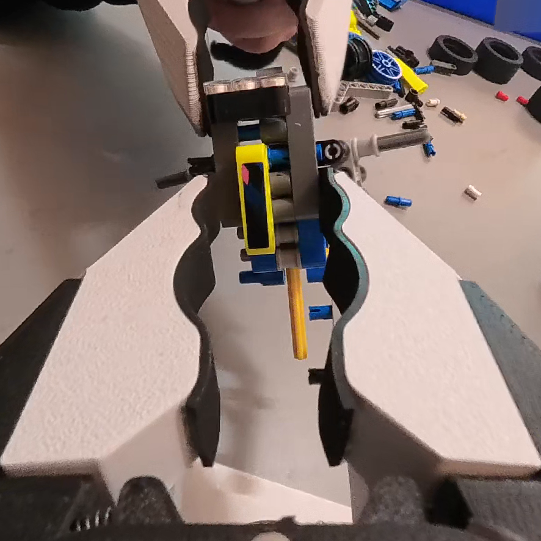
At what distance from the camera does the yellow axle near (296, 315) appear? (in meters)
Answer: 0.160
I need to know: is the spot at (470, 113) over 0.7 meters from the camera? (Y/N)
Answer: N.
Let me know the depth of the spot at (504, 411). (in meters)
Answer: 0.072
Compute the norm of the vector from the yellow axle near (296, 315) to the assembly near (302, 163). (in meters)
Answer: 0.050
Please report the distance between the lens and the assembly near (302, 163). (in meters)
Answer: 0.139
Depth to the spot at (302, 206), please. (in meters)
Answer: 0.140
